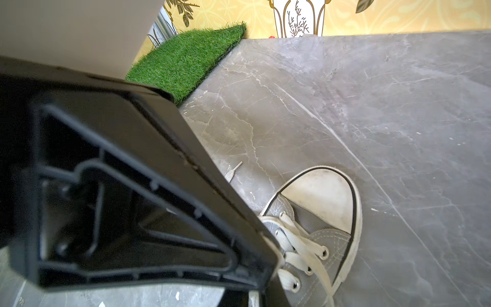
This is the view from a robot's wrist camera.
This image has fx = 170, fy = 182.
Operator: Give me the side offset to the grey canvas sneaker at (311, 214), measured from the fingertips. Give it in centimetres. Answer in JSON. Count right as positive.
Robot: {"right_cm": 5.4}
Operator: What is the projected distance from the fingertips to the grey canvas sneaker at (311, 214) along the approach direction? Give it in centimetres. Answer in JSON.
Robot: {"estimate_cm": 5.6}
